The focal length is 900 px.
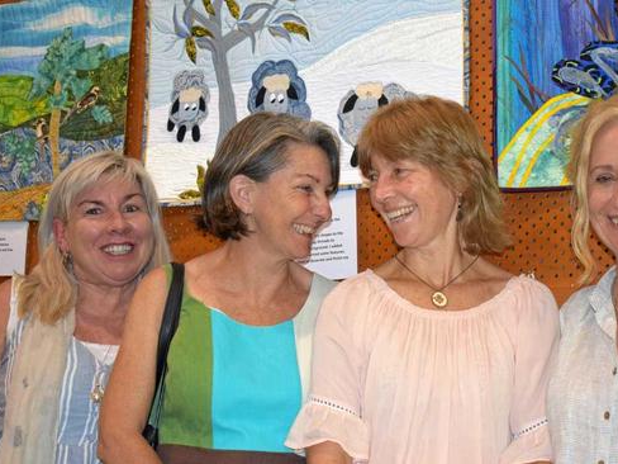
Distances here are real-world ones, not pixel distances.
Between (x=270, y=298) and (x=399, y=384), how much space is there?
1.88 ft

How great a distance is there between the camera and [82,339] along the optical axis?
2845 millimetres

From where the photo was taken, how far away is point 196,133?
129 inches

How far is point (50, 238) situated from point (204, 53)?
877 millimetres

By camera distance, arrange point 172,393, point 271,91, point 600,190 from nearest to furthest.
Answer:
point 600,190
point 172,393
point 271,91

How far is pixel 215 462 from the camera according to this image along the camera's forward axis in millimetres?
2347

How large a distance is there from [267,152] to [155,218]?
1.97 feet

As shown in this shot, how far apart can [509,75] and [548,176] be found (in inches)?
13.2

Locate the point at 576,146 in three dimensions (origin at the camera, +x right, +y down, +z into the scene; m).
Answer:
(0.65, -0.21, 2.17)

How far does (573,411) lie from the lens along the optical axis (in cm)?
201

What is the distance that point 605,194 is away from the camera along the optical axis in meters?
2.04

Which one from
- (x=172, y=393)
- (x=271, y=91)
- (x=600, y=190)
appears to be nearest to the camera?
(x=600, y=190)

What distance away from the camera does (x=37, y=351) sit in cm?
278

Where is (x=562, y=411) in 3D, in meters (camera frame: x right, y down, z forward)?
(0.58, 0.41, 2.03)

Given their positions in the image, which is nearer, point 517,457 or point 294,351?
point 517,457

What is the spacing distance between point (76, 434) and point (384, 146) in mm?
1296

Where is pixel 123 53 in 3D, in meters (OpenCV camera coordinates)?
(-0.71, -0.68, 3.47)

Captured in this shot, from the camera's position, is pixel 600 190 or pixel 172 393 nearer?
pixel 600 190

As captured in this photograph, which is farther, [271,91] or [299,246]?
[271,91]

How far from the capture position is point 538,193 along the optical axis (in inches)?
107

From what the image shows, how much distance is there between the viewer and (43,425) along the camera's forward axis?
2.71m

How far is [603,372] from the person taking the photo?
200cm

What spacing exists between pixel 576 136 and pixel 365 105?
0.95m
